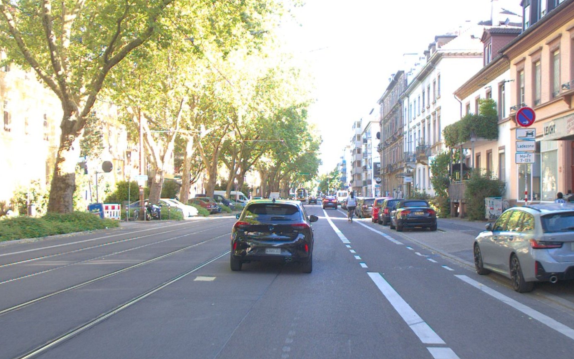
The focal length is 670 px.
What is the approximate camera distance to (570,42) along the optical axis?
26414 millimetres

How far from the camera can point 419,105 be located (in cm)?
6627

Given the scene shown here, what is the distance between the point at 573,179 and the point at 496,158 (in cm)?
1071

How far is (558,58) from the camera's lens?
28024mm

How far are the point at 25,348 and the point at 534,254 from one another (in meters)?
7.90

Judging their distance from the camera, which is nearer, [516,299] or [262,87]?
[516,299]

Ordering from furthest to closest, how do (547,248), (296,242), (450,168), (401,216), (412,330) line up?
(450,168), (401,216), (296,242), (547,248), (412,330)

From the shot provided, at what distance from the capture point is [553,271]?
10771mm

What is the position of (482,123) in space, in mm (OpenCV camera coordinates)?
(10756, -2920, 36735)

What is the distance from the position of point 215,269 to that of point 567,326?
23.4ft

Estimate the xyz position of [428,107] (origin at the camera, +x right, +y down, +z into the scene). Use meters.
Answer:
(12.55, -6.11, 59.52)

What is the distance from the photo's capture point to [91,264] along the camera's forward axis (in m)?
15.0

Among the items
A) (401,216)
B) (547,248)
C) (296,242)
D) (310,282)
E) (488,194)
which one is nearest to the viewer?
(547,248)

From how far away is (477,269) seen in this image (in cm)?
1517

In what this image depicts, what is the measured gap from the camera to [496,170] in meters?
37.2

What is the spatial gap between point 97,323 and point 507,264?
25.7ft

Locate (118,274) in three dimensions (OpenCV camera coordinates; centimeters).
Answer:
(-316, 171, 1274)

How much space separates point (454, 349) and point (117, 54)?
85.5 feet

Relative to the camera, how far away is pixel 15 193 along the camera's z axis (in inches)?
1967

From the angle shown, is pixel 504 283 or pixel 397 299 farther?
pixel 504 283

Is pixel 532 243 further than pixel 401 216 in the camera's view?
No

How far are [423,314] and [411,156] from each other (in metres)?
59.8

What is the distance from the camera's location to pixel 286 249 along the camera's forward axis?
13023mm
